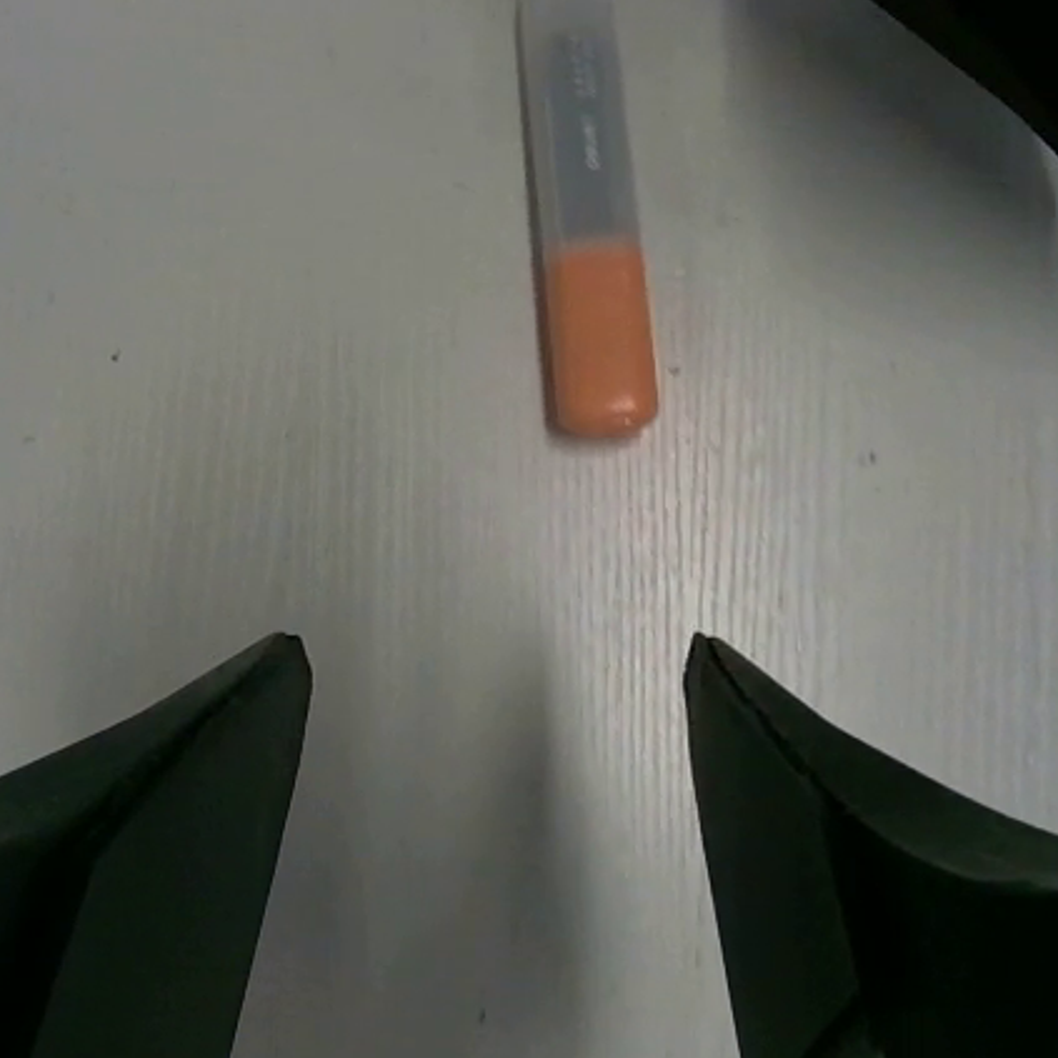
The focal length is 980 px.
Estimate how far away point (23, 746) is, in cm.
23.0
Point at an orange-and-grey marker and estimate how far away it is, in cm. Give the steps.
Position in the image: (594, 268)
Opposite edges: (536, 209), (633, 200)
Size in pixels = sqrt((633 - 536)^2 + (209 - 200)^2) = 97 px
Real size: about 2.3 cm
Distance from the camera = focal length * real size / size in pixels = 980 * 2.3 / 97 = 23.2 cm
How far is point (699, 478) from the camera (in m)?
0.242
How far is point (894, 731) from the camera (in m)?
0.238
